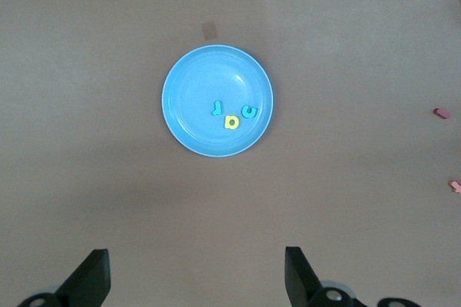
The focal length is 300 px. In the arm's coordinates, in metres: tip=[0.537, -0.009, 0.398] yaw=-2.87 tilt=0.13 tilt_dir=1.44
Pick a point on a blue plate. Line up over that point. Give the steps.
Blue plate: at (218, 96)
Spot straight below the gripper: (223, 130)
Offset right in the image ≈ -0.009 m
Offset up in the image ≈ 0.063 m
Image right, in the arm's axes = (cos(yaw), sin(yaw)) = (cos(-2.87), sin(-2.87)) = (-0.963, -0.268)
Image up, in the arm's axes = (-sin(yaw), cos(yaw)) = (0.268, -0.963)
Move = offset right · image right + offset up · image up = -0.009 · (-0.963, -0.268) + 0.063 · (0.268, -0.963) = (0.026, -0.058) m
Target = tip + move = (0.537, -0.009) + (0.026, -0.058) = (0.563, -0.067) m
Distance to move = √(0.026² + (-0.058)²) = 0.064 m
Lined up already (within 0.02 m)? 0.064 ≥ 0.02, so no
